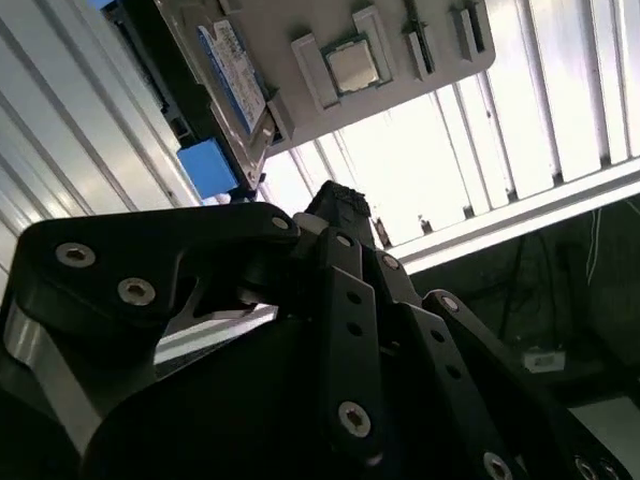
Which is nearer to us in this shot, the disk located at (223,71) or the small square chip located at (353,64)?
the disk
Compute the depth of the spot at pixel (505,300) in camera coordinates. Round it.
146 cm
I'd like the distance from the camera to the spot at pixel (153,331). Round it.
7 cm
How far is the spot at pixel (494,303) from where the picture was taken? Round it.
146 cm
